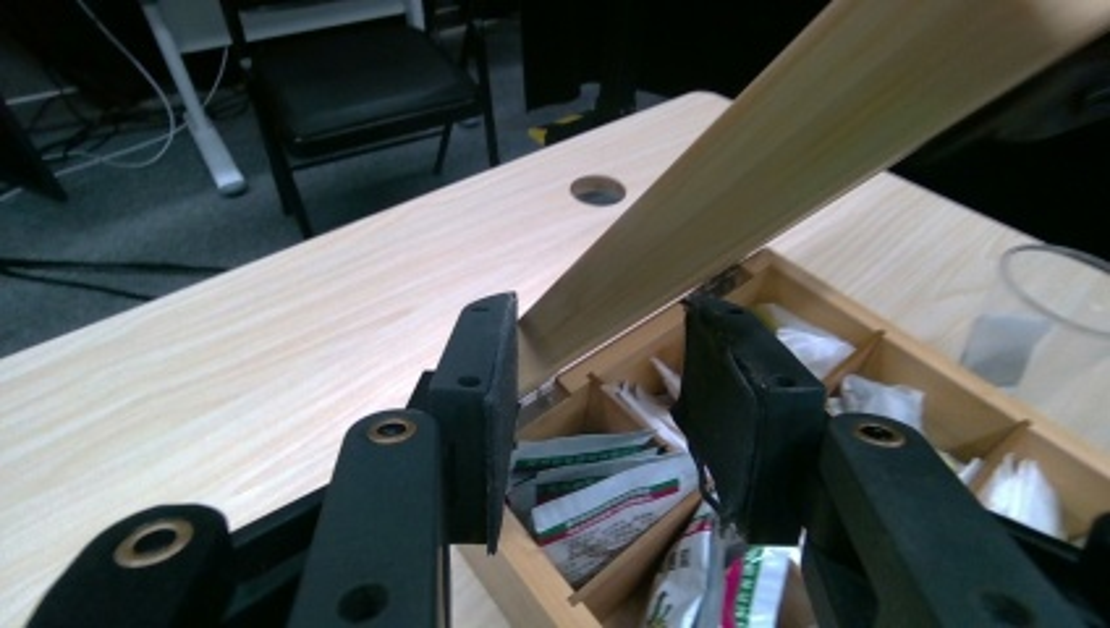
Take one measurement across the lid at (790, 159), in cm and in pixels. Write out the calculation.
Physical size ≈ 1.5 cm
Edge pixels: (747, 90), (819, 205)
Size in the image = sqrt((819 - 747)^2 + (205 - 90)^2) = 136 px
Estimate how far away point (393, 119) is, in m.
1.059
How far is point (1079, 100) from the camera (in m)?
0.186
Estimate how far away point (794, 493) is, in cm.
7.6
